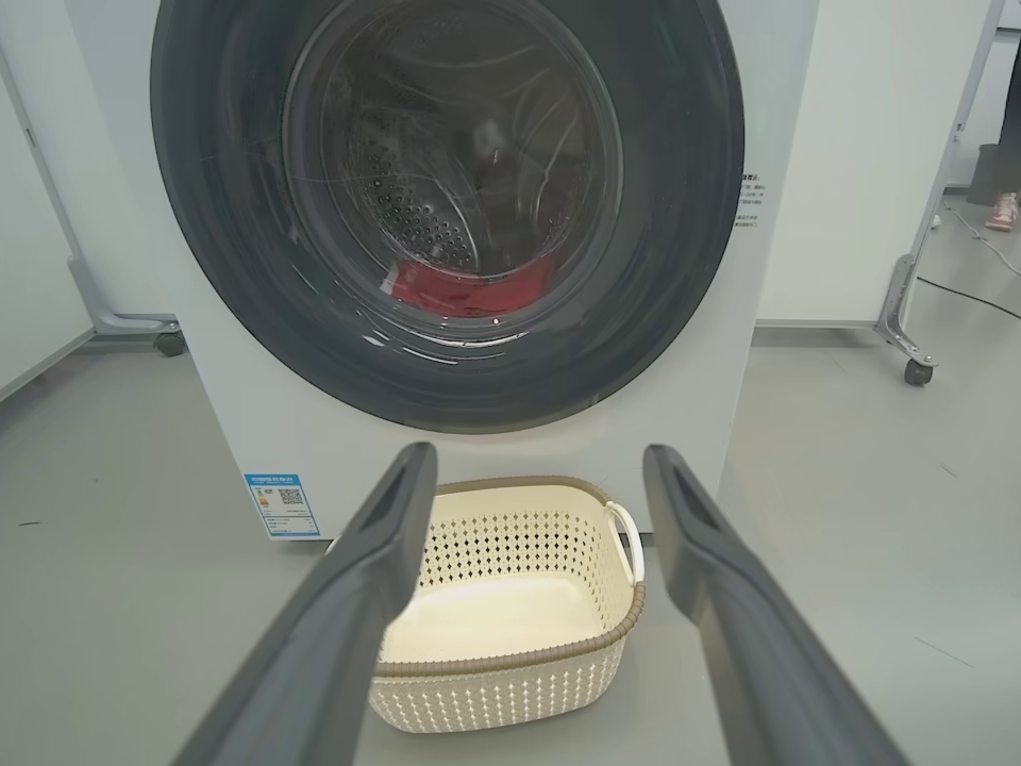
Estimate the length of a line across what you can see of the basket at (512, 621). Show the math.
True size ≈ 26.7 cm
Edges: (473, 729), (567, 477)
Size in pixels = sqrt((567 - 473)^2 + (729 - 477)^2) = 269 px
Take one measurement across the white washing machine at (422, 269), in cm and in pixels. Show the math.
True size ≈ 58.2 cm
Edges: (160, 269), (763, 269)
Size in pixels = 763 - 160 = 603 px
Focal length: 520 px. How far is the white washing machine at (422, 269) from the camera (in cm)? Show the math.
Depth = focal length * true size / size in pixels = 520 * 58.2 / 603 = 50.2 cm
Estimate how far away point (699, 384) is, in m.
0.564
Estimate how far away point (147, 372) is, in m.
1.161
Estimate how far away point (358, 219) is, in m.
0.513
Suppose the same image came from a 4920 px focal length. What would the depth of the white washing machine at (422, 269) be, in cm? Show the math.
Depth = focal length * true size / size in pixels = 4920 * 58.2 / 603 = 474.9 cm
